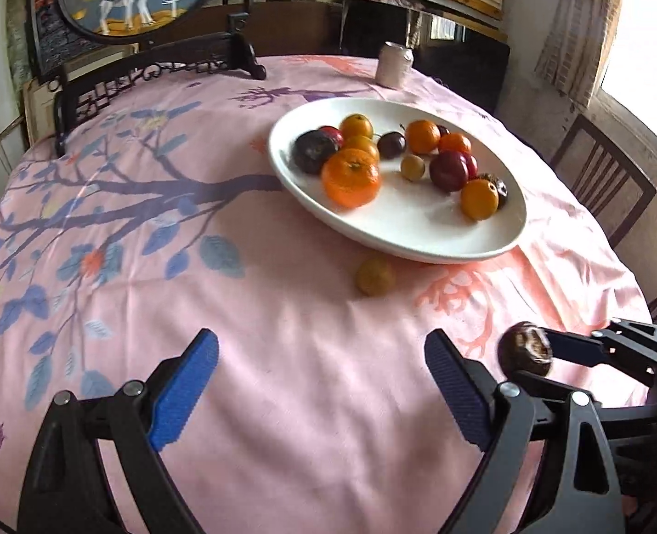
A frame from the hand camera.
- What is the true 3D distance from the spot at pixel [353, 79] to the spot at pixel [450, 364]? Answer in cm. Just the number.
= 53.3
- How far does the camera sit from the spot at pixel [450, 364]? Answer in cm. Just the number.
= 9.2
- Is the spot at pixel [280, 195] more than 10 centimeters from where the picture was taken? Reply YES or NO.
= YES
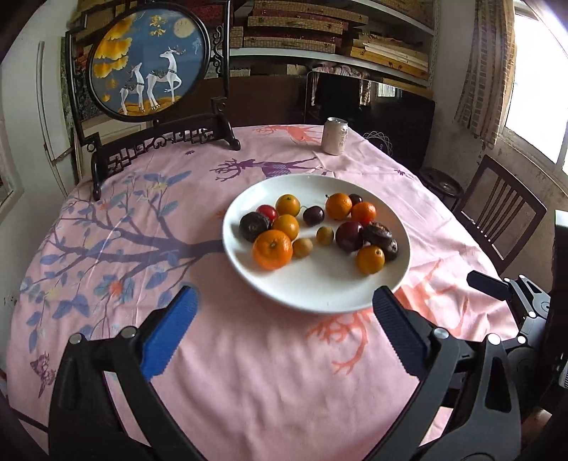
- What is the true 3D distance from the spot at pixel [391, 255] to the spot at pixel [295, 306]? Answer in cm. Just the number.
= 15.1
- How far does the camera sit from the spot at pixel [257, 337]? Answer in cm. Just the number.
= 19.9
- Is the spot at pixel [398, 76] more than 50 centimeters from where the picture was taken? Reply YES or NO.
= YES
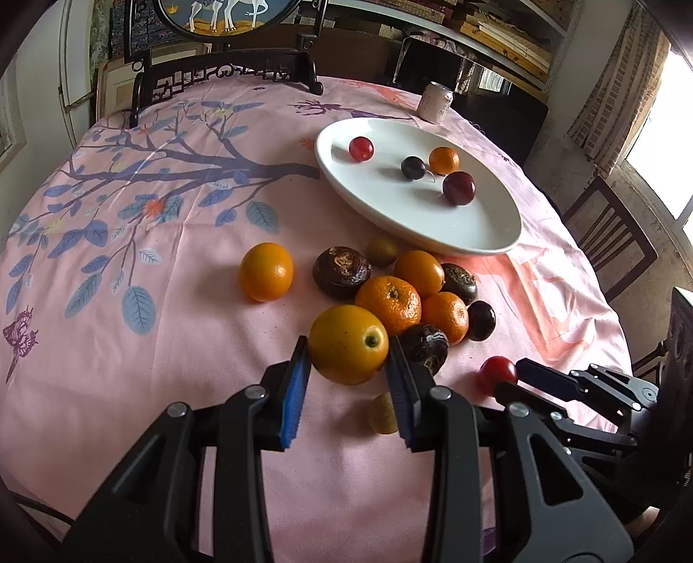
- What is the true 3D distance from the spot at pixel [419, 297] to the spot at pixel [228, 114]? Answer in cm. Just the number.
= 37.7
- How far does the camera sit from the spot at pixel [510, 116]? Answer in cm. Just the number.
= 107.0
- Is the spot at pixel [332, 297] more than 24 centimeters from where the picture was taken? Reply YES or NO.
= NO
